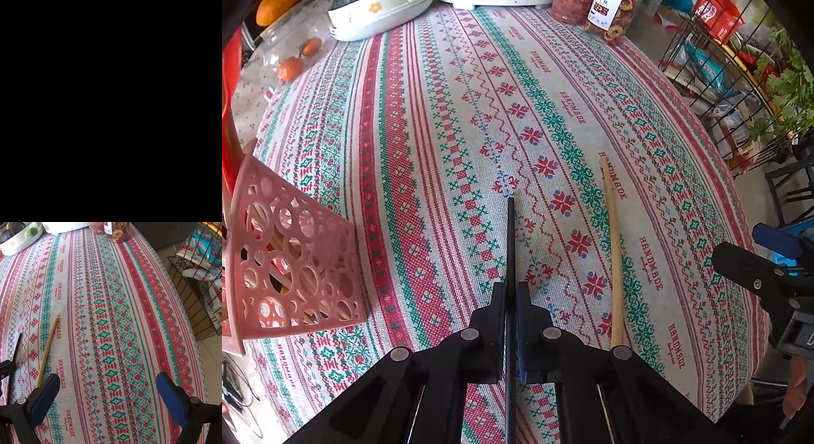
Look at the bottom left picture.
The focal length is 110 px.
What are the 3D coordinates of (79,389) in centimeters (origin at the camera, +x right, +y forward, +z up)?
(-4.1, 15.1, -7.3)

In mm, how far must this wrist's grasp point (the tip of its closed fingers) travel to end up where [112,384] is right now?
33

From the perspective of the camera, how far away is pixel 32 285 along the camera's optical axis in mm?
218

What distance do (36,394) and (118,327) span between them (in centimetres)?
13.4

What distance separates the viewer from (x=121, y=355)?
16.3 cm

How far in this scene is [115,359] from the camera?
162 mm

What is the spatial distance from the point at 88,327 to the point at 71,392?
0.307 feet

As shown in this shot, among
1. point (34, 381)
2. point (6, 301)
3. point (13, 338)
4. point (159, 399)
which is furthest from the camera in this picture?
point (6, 301)

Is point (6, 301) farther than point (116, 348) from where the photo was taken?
Yes

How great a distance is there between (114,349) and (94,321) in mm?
50

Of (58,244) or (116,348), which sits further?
(58,244)

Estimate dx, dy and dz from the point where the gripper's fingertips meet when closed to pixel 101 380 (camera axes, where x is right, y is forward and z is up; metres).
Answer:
(-0.011, 0.026, -0.020)

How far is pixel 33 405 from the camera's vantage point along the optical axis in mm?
58

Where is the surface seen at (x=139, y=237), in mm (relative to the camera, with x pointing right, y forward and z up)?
(74, 251, 246)

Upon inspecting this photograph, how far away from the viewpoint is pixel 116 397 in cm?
14.3

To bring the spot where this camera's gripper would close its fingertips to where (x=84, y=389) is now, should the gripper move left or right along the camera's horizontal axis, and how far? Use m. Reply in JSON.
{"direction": "left", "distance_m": 0.034}

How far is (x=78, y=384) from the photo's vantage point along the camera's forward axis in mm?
153

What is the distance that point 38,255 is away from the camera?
254 mm

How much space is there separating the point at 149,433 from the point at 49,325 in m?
0.216

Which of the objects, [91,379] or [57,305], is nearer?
[91,379]

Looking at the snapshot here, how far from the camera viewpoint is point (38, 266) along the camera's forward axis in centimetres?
23.5

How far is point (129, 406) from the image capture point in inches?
5.37

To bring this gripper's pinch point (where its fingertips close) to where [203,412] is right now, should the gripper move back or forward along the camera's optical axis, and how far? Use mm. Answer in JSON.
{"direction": "back", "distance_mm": 75}

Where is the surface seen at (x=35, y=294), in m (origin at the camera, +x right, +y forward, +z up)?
(-0.148, 0.210, 0.078)

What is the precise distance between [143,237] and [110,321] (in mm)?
262

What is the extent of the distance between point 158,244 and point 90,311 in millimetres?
688

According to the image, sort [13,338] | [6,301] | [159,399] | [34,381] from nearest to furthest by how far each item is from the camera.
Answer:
[159,399], [34,381], [13,338], [6,301]
